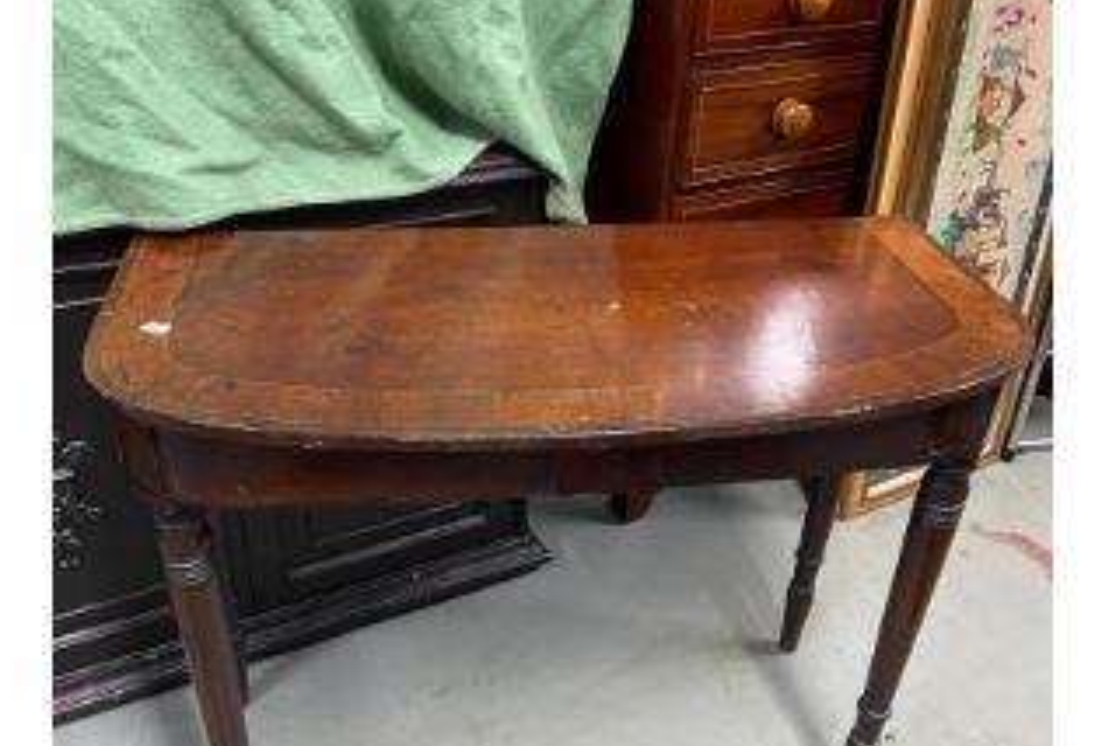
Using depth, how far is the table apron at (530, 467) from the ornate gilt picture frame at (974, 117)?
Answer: 110.0 centimetres
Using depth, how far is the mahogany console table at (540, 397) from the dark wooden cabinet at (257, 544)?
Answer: 79.2 centimetres
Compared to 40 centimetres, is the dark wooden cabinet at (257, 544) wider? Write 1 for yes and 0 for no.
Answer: 1
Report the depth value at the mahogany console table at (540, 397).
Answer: 114.2 centimetres
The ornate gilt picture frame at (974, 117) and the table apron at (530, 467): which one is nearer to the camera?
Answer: The table apron
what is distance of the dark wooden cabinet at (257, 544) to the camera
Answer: 179.5 centimetres
